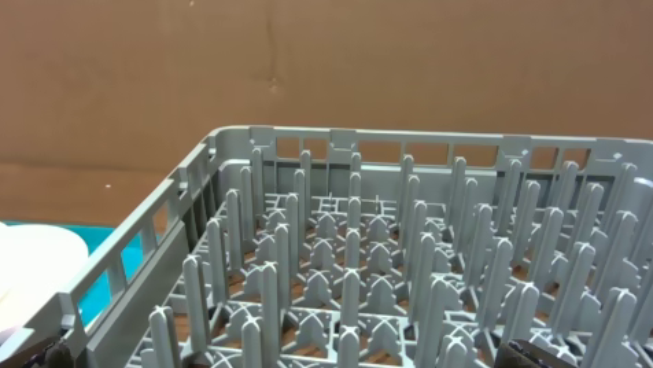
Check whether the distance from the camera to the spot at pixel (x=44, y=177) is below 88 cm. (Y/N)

Y.

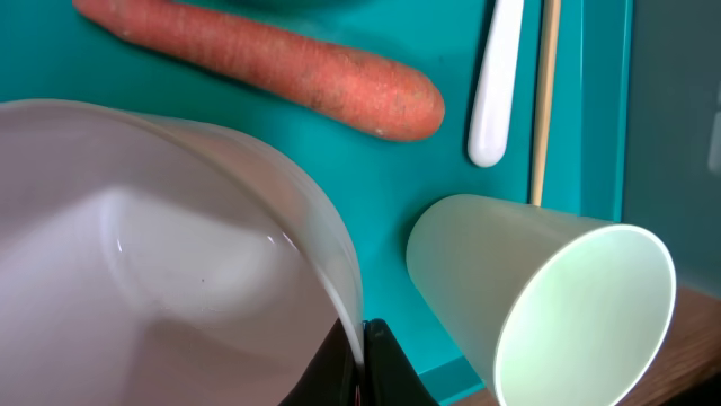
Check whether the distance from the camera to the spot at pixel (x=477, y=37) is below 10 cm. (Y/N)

N.

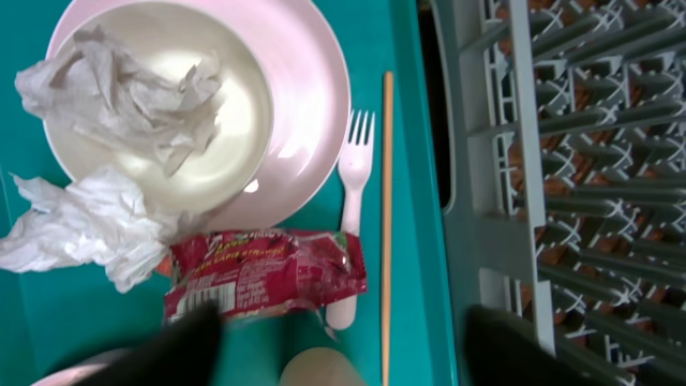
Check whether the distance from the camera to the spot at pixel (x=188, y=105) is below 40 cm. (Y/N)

Y.

